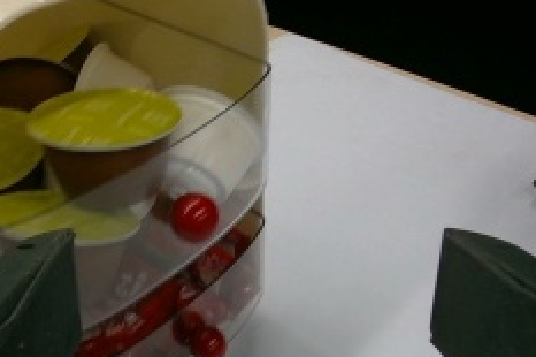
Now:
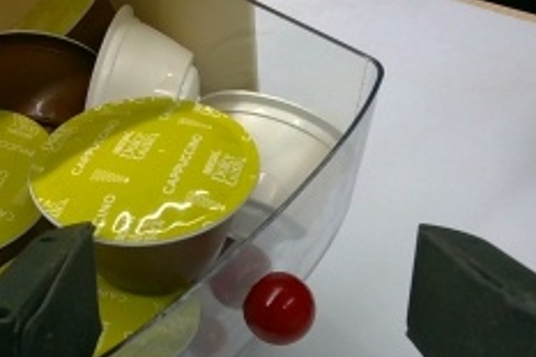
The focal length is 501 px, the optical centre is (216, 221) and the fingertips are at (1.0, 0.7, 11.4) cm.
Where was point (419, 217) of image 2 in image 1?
[384, 255]
